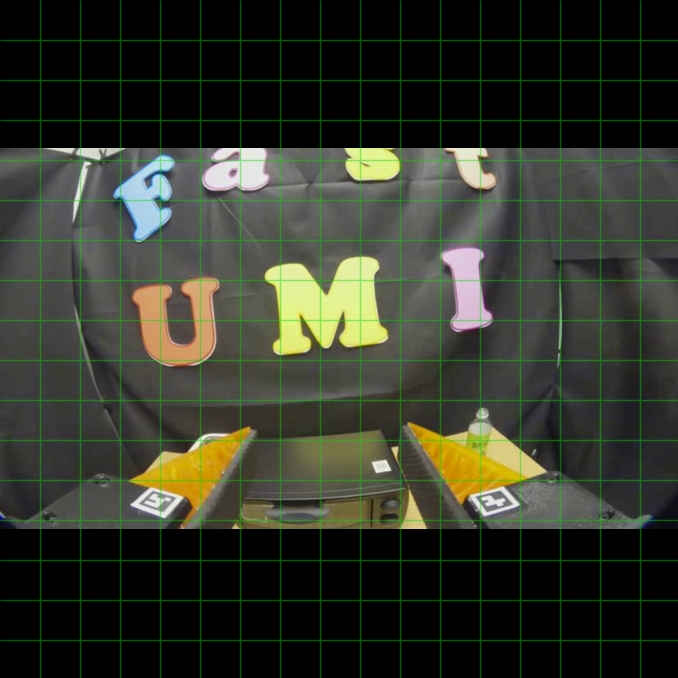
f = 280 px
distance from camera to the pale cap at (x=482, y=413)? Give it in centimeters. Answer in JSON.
{"answer_cm": 64.0}
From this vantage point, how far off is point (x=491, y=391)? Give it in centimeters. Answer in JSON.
{"answer_cm": 93.0}
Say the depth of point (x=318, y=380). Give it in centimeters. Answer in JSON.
{"answer_cm": 87.0}
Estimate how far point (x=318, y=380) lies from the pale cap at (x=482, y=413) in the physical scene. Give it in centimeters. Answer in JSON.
{"answer_cm": 49.4}
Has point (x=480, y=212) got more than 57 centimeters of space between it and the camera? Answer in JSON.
{"answer": true}
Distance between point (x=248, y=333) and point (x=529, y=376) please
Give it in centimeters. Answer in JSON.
{"answer_cm": 105.9}
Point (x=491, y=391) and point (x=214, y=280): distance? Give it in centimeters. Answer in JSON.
{"answer_cm": 105.8}
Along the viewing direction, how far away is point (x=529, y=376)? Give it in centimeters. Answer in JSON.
{"answer_cm": 93.2}
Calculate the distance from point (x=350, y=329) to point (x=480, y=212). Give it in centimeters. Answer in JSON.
{"answer_cm": 69.2}
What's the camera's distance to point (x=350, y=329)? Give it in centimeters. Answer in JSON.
{"answer_cm": 86.4}
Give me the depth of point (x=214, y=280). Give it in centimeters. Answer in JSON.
{"answer_cm": 80.5}
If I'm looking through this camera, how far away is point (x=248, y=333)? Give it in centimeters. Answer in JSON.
{"answer_cm": 83.6}
